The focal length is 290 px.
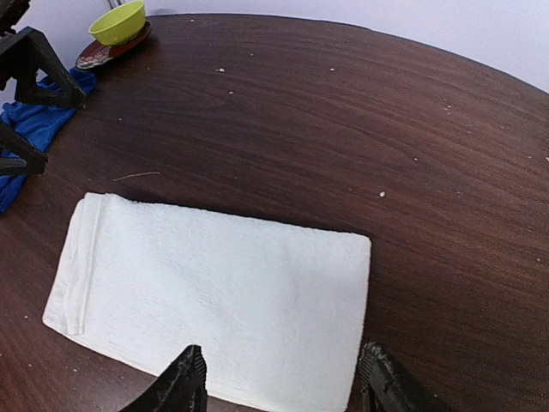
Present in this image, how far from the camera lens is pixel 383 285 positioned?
7.50 inches

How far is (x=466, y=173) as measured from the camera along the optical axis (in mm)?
230

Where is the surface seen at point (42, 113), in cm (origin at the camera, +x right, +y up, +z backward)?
(-35.7, 13.6, -32.4)

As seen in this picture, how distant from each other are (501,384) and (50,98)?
423mm

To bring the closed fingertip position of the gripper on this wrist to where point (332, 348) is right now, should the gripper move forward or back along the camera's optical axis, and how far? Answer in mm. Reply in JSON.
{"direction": "forward", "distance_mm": 67}

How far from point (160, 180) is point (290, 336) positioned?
0.589 feet

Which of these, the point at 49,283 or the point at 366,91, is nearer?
the point at 49,283

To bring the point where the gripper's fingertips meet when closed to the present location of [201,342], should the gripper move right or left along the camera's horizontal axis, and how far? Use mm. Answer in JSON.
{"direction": "left", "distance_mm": 53}

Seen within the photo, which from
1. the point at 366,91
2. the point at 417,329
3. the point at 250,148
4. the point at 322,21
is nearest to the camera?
the point at 417,329

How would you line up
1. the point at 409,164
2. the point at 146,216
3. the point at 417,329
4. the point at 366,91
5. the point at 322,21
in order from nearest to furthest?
the point at 417,329 < the point at 146,216 < the point at 409,164 < the point at 366,91 < the point at 322,21

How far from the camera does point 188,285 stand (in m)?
0.19

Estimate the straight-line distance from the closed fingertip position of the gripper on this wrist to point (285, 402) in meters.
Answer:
0.08

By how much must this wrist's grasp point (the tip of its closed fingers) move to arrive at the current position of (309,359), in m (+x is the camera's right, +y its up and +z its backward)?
(0.017, -0.038, -0.065)

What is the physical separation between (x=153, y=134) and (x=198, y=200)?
0.11 meters

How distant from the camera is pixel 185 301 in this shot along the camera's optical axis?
18.4 centimetres

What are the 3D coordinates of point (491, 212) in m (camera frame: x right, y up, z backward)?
(0.186, -0.007, -0.208)

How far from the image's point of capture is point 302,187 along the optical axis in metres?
0.24

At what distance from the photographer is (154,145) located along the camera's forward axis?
0.28m

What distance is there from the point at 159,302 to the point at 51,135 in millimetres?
312

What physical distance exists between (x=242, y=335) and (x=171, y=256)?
7.4cm

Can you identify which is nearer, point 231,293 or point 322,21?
point 231,293

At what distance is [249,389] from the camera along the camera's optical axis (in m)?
0.15

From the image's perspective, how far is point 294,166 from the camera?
249 millimetres

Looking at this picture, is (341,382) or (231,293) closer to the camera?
(341,382)

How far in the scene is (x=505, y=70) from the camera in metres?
0.31

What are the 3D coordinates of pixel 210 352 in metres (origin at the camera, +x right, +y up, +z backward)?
(-0.045, -0.097, -0.170)

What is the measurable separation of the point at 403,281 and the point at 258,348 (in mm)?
110
